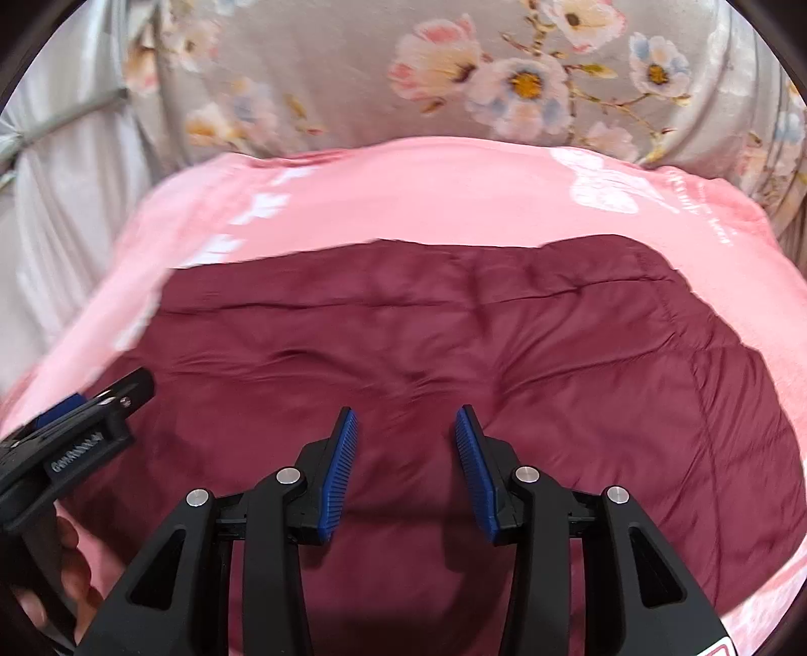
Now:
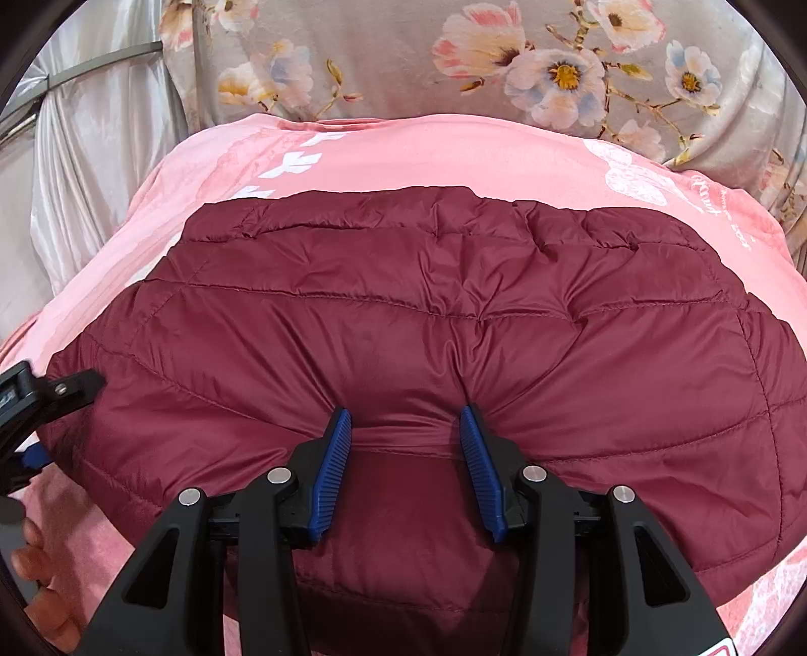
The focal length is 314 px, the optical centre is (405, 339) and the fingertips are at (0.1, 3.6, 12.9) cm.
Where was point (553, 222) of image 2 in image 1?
[492, 275]
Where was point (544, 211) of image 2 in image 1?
[486, 259]
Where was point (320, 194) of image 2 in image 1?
[271, 258]
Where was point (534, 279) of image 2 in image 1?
[464, 352]
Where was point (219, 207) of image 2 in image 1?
[186, 275]
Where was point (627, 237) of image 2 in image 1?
[574, 279]
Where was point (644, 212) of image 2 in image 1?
[598, 241]
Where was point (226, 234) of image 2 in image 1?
[190, 306]
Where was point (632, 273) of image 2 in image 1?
[568, 332]
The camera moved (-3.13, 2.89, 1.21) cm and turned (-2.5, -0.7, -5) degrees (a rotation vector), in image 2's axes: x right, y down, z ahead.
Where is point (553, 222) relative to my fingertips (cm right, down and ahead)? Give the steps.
In image 1: (492, 275)
Lens distortion: too large to triangulate
Depth ≈ 17.7 cm
Right of the camera ≈ 9.6 cm
Down from the camera ≈ -7.6 cm
From the fingertips = (right, down, depth) − fingertips = (9.6, -7.6, 17.7) − (0.1, 3.6, 12.9) = (9.5, -11.2, 4.8) cm
Between the fingers? no
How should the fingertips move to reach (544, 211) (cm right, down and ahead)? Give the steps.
In image 1: (486, 259)
Lens distortion: too large to triangulate
Depth ≈ 18.8 cm
Right of the camera ≈ 9.6 cm
Down from the camera ≈ -8.8 cm
From the fingertips = (right, down, depth) − fingertips = (9.6, -8.8, 18.8) − (0.1, 3.6, 12.9) = (9.5, -12.4, 5.9) cm
Between the fingers? no
